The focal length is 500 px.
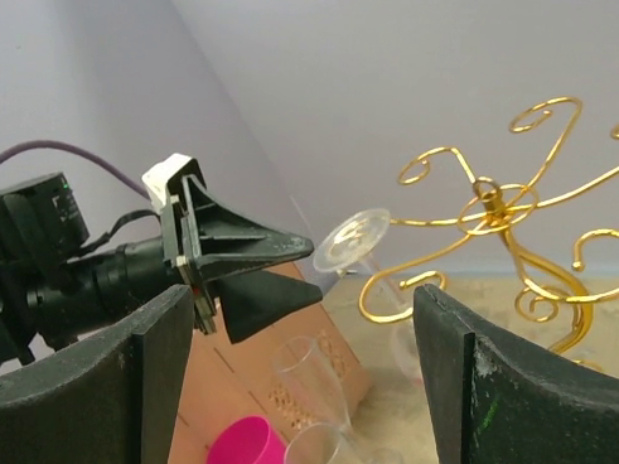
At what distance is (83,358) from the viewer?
90 millimetres

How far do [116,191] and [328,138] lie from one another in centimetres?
38.7

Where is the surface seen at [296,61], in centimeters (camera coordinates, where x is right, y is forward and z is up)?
(-2.2, 84.5, 29.0)

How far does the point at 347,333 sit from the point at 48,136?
610 millimetres

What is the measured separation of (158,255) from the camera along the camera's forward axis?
356 mm

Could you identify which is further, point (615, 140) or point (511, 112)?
point (511, 112)

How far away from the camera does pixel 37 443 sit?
0.063 m

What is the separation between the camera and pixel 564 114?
629 millimetres

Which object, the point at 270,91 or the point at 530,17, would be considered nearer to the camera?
the point at 530,17

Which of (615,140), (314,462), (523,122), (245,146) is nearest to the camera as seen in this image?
(314,462)

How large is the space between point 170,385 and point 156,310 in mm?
20

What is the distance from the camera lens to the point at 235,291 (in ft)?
1.276

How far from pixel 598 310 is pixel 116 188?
76.7 centimetres

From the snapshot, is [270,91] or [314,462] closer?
[314,462]

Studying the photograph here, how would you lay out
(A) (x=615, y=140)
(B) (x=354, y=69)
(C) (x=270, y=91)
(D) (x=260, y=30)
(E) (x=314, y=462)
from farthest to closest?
(C) (x=270, y=91)
(D) (x=260, y=30)
(B) (x=354, y=69)
(A) (x=615, y=140)
(E) (x=314, y=462)

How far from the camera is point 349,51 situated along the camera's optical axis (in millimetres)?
768

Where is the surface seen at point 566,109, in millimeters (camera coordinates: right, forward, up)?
(324, 624, 155)

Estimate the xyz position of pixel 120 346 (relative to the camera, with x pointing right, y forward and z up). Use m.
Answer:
(-0.037, 0.096, -0.022)

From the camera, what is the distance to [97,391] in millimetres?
82

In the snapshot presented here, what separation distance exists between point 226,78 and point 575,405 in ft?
3.268

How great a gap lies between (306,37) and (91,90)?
1.236 feet

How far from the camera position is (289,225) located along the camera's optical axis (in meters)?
1.089

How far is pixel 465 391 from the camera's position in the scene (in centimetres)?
10.1
